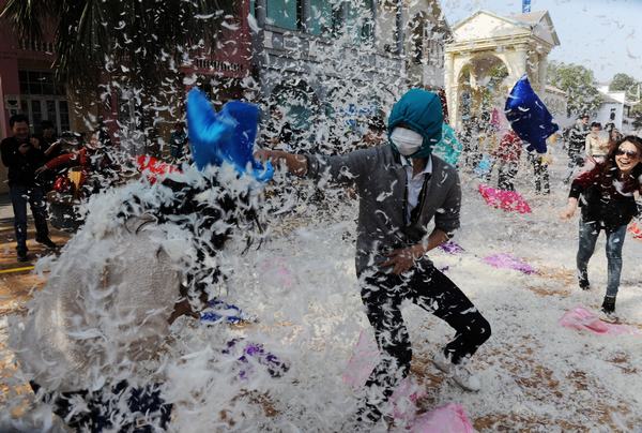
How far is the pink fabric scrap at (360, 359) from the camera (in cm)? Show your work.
Opposite edges: (372, 333), (351, 386)
Real size ≈ 36.1 cm
Apparent size = √((372 - 351)² + (386 - 333)²) = 57 px
Focal length ≈ 500 px
Depth = focal length × real size / apparent size = 500 × 36.1 / 57 = 316.7 cm
